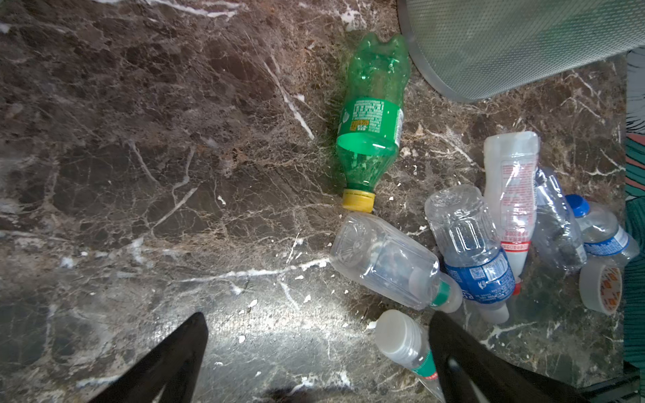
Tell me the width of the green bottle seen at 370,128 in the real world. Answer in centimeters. Something like 5.8 cm.
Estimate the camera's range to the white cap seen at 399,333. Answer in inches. Roughly 8.4 in.
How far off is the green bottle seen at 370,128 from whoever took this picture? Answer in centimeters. The camera is 19.9 cm from the green bottle seen at 370,128.
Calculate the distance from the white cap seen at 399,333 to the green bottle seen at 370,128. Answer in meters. Straight line: 0.181 m.
